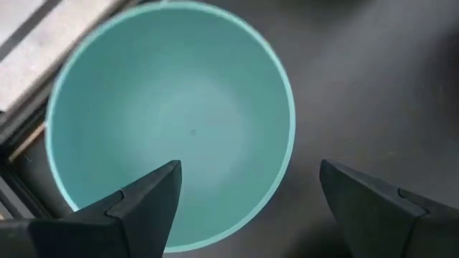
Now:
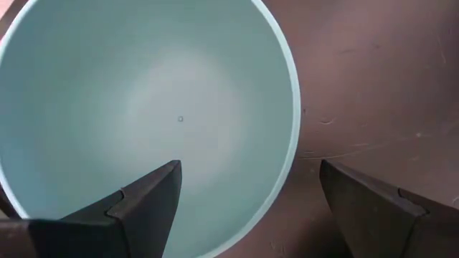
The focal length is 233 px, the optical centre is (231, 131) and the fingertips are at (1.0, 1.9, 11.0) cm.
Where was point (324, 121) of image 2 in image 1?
[315, 138]
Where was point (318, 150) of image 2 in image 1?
[310, 161]
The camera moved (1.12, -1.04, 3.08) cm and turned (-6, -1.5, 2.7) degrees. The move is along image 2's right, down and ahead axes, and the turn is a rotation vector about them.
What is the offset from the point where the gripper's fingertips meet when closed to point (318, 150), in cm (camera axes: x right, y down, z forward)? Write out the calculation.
Same point in image 1: (310, 161)
Lens distortion: small
Corrected for the turn = (310, 161) rotated by (6, 1.5, -2.7) degrees = (317, 133)
Disparity in y = 133 − 150 = -17 px
Pixels from centre = 133 − 131 = 2 px
Depth = (focal length × move down − pixels from centre × move ahead) / disparity = (233 × (-1.04) − 2 × 3.08) / (-17) = (-242.32 − 6.16) / (-17) = -248.48 / (-17) = 14.6 cm
Right of the camera = (x − centre x) × depth / focal length = (318 − 231) × 14.6 / 233 = 5.5 cm
Down from the camera = (y − centre y) × depth / focal length = (150 − 131) × 14.6 / 233 = 1.2 cm
From the fingertips = (right, down, depth) − fingertips = (5.5, 1.2, 14.6) − (1.0, 1.9, 11.0) = (4.5, -0.7, 3.6) cm
Would closing now pinch that exact spot? no
